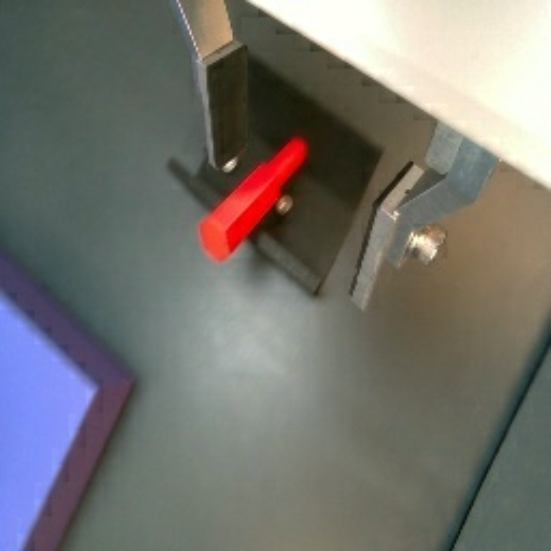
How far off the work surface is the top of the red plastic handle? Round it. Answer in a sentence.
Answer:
Measured up from the work surface, the highest point of the red plastic handle is at 9 centimetres.
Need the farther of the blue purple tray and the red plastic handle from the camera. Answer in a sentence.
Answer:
Between the blue purple tray and the red plastic handle, the greater distance from the camera belongs to the blue purple tray.
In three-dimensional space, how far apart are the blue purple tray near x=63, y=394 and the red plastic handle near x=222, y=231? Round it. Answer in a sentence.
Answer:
Going straight from the blue purple tray near x=63, y=394 to the red plastic handle near x=222, y=231 covers 14 centimetres.
